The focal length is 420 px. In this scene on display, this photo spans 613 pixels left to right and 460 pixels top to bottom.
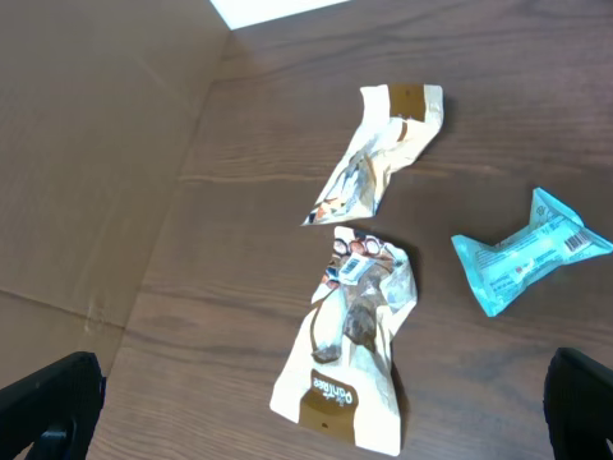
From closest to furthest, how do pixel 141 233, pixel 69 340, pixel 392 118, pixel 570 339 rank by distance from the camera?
pixel 570 339 → pixel 392 118 → pixel 69 340 → pixel 141 233

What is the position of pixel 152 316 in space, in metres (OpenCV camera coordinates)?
(-0.228, 0.127, 0.608)

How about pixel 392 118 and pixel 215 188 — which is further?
pixel 215 188

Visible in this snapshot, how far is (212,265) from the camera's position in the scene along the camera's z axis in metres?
0.597

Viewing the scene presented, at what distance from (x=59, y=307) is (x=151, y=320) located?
12.4cm

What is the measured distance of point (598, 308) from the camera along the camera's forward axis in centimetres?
38.0

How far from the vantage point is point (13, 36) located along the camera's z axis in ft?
1.565

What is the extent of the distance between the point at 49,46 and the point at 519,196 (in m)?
0.592

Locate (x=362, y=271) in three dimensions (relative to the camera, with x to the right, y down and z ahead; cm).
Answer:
(6.1, 4.6, 46.0)

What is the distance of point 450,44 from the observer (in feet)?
1.882

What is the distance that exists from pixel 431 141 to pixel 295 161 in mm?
192

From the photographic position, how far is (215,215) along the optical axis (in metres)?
0.635

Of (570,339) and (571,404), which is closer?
(571,404)

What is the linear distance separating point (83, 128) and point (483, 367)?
56.7cm

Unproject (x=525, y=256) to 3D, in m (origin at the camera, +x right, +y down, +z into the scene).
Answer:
(0.203, 0.024, 0.389)

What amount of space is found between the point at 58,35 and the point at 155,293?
373 millimetres

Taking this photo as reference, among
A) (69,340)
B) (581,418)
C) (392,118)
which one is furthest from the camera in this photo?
(69,340)

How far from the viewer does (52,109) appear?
20.40 inches

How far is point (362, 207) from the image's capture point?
19.65 inches

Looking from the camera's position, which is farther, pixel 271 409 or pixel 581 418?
pixel 271 409

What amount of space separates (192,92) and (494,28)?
1.608ft

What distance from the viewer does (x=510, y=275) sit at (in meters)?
0.393

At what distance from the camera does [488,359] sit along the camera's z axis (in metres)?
0.401
